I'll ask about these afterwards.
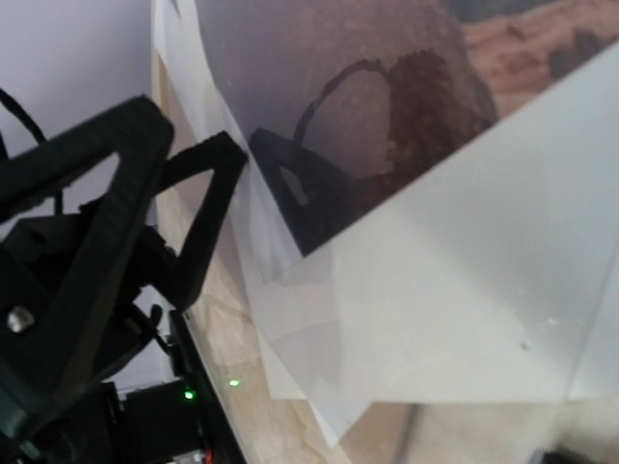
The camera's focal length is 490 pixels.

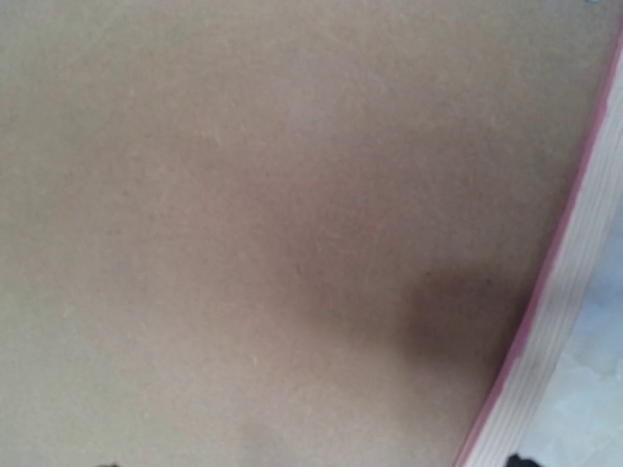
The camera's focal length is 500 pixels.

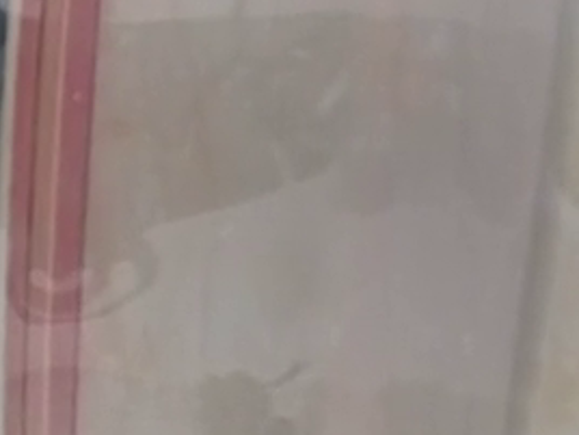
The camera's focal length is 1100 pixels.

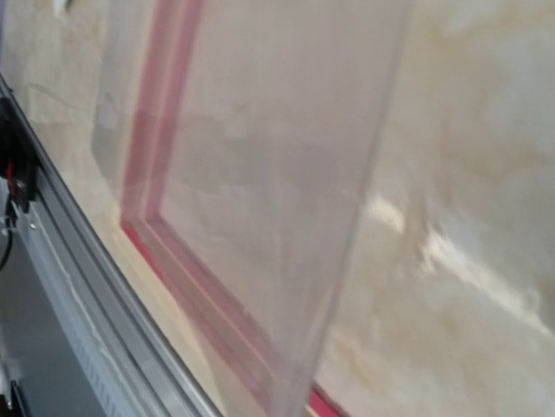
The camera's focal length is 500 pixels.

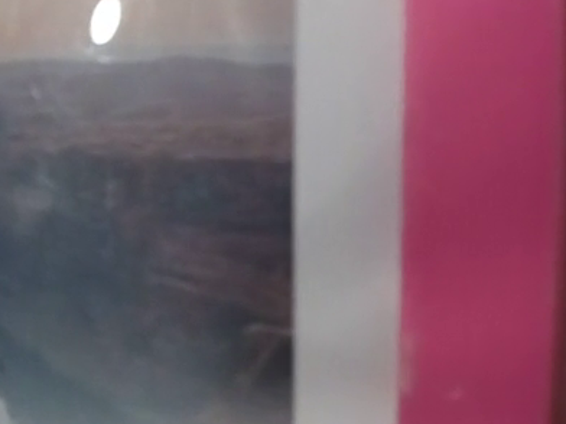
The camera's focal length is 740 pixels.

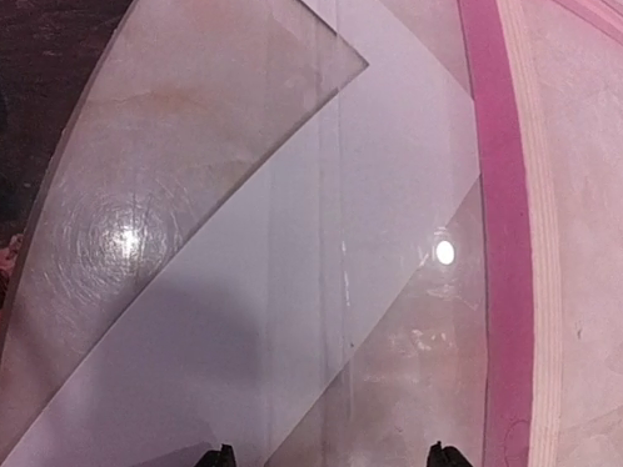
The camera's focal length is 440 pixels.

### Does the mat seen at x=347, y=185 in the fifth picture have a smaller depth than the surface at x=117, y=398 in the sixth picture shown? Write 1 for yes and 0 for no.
0

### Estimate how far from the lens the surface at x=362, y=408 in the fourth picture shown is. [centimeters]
Approx. 17.0 cm

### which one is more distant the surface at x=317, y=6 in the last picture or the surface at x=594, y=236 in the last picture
The surface at x=594, y=236 in the last picture

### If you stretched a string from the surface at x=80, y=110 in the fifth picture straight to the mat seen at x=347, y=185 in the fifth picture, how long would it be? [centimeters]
Approx. 7.0 cm

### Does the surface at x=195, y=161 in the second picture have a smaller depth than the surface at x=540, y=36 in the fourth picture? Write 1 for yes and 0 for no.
0

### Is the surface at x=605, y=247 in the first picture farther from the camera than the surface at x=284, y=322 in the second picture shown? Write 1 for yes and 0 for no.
0

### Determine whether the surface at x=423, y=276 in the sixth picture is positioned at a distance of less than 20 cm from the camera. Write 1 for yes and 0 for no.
1

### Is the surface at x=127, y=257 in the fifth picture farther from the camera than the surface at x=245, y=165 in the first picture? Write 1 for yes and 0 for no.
0

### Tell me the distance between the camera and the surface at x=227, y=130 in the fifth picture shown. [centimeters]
Approx. 15.2 cm

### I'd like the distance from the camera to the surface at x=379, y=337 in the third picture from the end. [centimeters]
Approx. 16.2 cm

